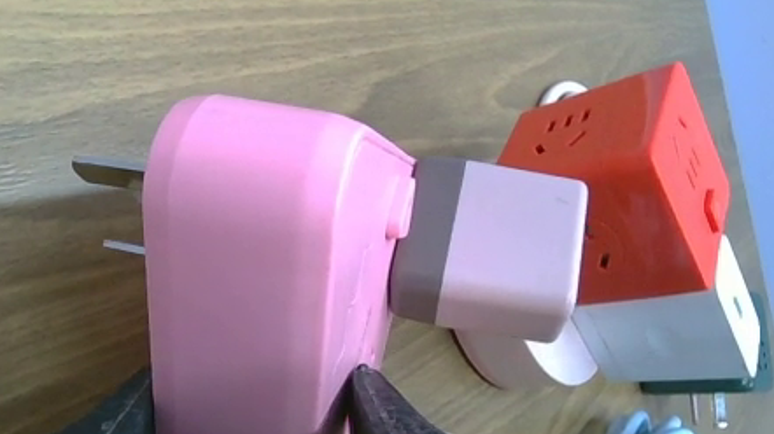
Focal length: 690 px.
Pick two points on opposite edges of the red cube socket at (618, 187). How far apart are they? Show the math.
True span ≈ 7.6 cm
Opposite edges: (587, 93), (655, 297)
Apparent span = sqrt((655 - 587)^2 + (297 - 93)^2) = 215 px
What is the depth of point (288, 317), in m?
0.112
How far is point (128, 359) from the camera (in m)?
0.173
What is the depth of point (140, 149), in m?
0.183
